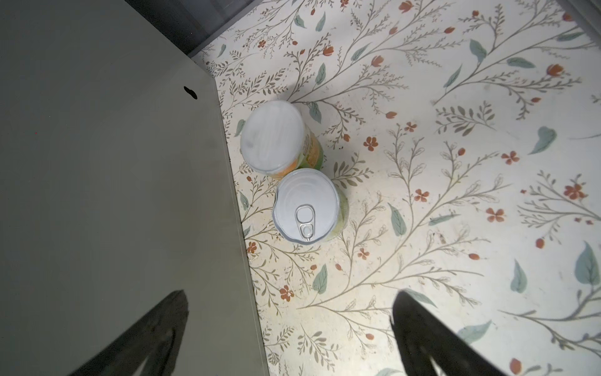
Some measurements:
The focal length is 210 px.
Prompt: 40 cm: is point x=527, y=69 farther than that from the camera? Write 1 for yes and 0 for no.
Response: 0

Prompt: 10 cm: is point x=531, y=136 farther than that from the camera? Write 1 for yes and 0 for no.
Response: 1

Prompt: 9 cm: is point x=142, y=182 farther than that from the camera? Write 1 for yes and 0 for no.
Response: 1

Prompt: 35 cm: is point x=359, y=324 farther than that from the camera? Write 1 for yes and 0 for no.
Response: 0

